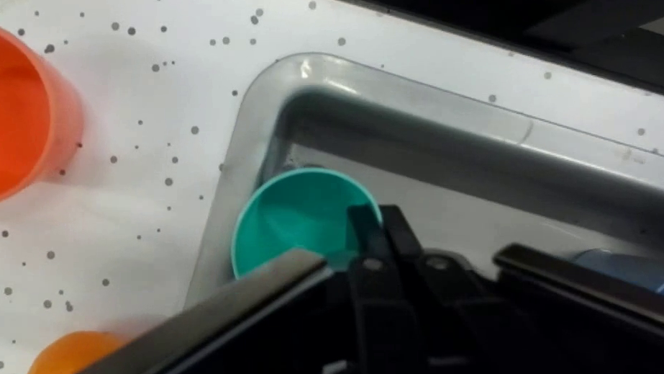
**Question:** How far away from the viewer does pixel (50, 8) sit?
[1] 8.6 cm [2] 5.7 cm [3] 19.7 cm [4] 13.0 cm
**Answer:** [3] 19.7 cm

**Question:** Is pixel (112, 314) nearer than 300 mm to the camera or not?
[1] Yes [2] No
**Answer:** [1] Yes

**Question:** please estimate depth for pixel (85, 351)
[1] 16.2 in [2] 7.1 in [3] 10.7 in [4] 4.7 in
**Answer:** [2] 7.1 in

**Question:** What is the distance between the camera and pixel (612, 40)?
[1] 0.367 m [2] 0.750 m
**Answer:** [2] 0.750 m

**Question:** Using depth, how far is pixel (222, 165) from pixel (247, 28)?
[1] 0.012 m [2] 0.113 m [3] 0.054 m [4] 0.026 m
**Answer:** [3] 0.054 m

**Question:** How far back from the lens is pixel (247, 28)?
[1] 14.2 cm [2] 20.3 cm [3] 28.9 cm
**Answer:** [2] 20.3 cm

